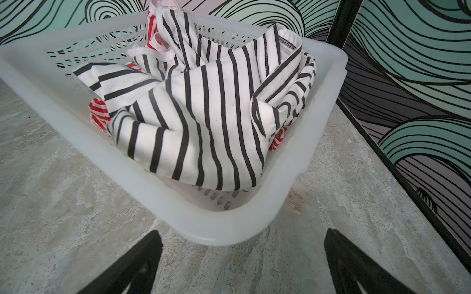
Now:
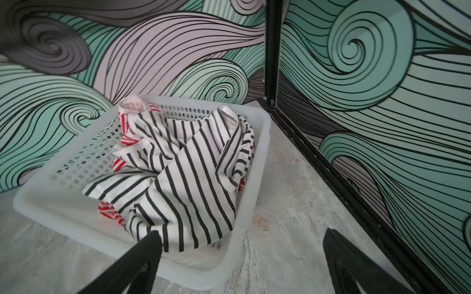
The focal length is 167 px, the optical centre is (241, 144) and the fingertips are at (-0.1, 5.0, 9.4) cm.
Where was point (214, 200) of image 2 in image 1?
[238, 139]
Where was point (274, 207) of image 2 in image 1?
[314, 185]
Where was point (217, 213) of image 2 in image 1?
[239, 157]
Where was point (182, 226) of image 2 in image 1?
[188, 143]
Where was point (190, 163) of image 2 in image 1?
[219, 78]
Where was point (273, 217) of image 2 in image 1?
[311, 197]
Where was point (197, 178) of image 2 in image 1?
[223, 101]
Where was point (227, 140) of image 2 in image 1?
[276, 68]
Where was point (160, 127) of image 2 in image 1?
[192, 35]
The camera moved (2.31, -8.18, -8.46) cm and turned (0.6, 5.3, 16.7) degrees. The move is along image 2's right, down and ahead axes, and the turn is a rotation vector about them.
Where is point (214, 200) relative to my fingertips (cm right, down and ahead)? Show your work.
Same point in image 1: (238, 139)
Lens distortion: small
Without the rotation = (238, 139) rotated by (-0.6, -5.3, -16.7) degrees = (222, 144)
Parallax in y = 144 - 200 = -56 px
Pixels from centre = 144 - 144 = 0 px
Depth = (focal length * move down - pixels from centre * move ahead) / parallax = (167 * (-8.18) - 0 * (-8.46)) / (-56) = (-1366.06 - 0) / (-56) = -1366.06 / (-56) = 24.4 cm
Right of the camera ≈ -4.0 cm
Down from the camera ≈ 7.6 cm
Offset = (right, down, depth) - fingertips = (-4.0, 7.6, 24.4) - (-0.1, 5.0, 9.4) = (-3.9, 2.6, 15.0) cm
If I closed now, would that point be between the fingertips? no
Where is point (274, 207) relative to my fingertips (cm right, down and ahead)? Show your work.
Same point in image 1: (314, 185)
Lens distortion: small
Without the rotation = (314, 185) rotated by (-0.6, -5.3, -16.7) degrees = (305, 166)
Parallax in y = 166 - 207 = -41 px
Pixels from centre = 166 - 144 = 22 px
Depth = (focal length * move down - pixels from centre * move ahead) / parallax = (167 * (-8.18) - 22 * (-8.46)) / (-41) = (-1366.06 - (-186.12)) / (-41) = -1179.94 / (-41) = 28.8 cm
Right of the camera ≈ 5.7 cm
Down from the camera ≈ 10.1 cm
Offset = (right, down, depth) - fingertips = (5.7, 10.1, 28.8) - (-0.1, 5.0, 9.4) = (5.8, 5.1, 19.4) cm
If I closed now, would that point be between the fingertips? no
